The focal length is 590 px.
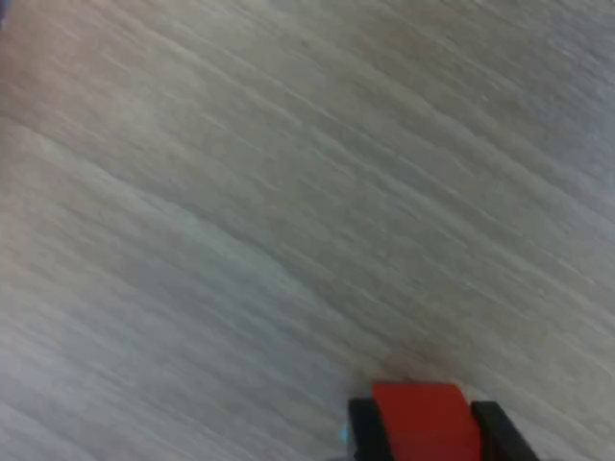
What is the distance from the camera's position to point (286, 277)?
16.9 cm

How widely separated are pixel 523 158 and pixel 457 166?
0.056 feet

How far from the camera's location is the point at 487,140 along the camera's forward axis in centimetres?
15.7

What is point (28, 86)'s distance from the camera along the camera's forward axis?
16.4cm

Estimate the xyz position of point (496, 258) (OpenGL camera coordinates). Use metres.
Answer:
(0.052, -0.007, -0.163)

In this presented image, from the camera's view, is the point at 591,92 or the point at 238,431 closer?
the point at 591,92

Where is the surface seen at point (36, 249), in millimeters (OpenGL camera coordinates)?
(-79, -5, -173)

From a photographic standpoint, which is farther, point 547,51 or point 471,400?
point 471,400

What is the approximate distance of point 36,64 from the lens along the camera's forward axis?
6.40 inches

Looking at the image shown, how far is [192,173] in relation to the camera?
6.50 inches

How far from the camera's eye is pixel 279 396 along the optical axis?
177 mm

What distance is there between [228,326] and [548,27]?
0.388 ft

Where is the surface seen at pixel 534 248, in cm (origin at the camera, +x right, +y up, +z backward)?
(6.2, -0.4, -16.2)

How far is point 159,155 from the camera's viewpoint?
0.17 m

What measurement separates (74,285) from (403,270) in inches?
3.79

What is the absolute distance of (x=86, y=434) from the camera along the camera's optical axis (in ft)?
0.60

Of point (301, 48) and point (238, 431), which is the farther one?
point (238, 431)

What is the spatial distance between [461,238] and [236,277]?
0.212 feet

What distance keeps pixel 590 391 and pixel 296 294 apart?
8.8 centimetres

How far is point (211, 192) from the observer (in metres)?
0.17

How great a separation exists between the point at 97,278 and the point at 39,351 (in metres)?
0.03
